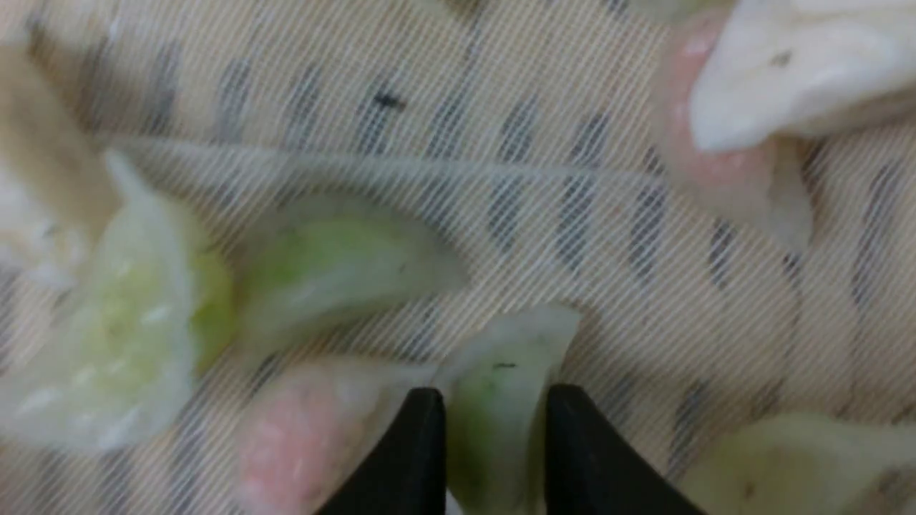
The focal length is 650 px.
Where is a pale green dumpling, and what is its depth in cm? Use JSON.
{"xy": [501, 357], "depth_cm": 11.4}
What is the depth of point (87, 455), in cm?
11.9
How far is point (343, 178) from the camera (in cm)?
11.9
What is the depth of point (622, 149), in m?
0.12
